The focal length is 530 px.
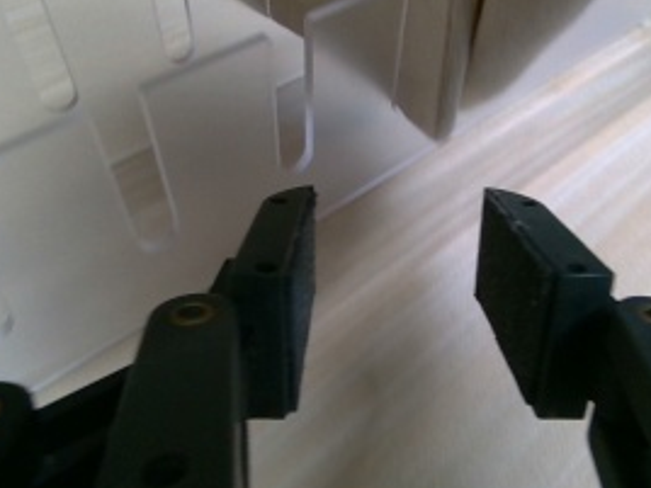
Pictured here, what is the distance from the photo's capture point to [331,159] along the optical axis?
6.00 inches

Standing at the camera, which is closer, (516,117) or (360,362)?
(360,362)

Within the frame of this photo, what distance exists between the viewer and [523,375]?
0.288 ft

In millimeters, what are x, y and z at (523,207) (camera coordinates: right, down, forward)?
(38, -7, 99)

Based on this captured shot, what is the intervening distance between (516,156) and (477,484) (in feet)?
0.361

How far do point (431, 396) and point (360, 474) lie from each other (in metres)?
0.026

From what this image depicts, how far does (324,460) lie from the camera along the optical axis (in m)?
0.129

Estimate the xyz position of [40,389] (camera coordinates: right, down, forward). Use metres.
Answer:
(-0.069, 0.035, 0.133)

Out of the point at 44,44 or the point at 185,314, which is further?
the point at 44,44

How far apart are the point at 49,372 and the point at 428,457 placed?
93 millimetres

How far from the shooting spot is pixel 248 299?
0.269ft

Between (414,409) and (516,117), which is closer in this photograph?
(414,409)

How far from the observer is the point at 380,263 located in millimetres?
159

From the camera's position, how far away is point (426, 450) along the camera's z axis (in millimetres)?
127

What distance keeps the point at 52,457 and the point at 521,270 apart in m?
0.073

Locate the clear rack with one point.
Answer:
(95,185)

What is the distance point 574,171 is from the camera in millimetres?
175

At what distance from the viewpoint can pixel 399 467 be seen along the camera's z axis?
0.126m
